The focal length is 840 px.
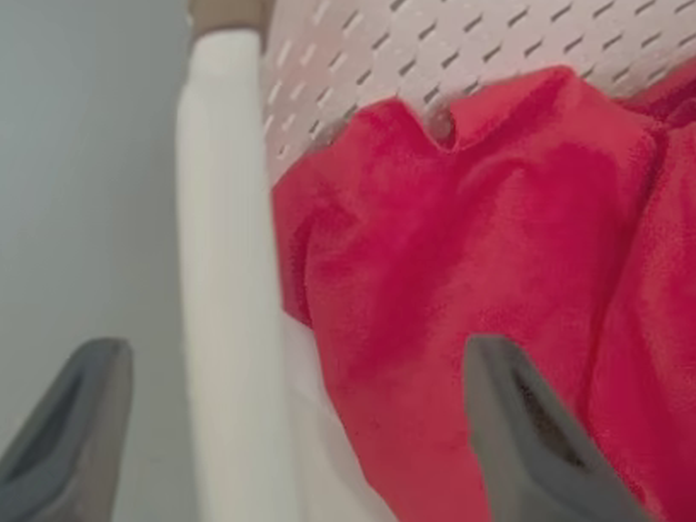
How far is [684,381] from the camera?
0.213 m

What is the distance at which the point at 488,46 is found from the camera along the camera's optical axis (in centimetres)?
22.0

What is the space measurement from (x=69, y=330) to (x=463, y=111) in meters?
0.125

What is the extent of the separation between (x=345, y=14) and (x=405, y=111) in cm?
5.1

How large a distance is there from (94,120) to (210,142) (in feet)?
0.538

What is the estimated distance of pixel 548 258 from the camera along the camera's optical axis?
0.754ft

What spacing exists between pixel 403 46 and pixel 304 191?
0.048 m

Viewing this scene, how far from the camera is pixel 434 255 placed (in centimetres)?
23.2

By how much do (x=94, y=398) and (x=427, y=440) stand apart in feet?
0.478

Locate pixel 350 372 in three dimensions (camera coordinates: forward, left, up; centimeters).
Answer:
(23.1, -0.1, -3.1)

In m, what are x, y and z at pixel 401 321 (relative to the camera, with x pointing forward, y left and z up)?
(0.229, -0.015, -0.016)

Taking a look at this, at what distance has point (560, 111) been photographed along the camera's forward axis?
232mm

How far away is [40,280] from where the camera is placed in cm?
23.0

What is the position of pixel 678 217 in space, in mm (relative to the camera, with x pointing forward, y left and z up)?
(221, -87, 12)

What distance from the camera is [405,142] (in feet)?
0.757

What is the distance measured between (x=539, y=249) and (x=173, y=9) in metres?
0.132

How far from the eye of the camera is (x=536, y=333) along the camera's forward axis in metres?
0.226

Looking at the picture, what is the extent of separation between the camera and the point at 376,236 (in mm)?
231
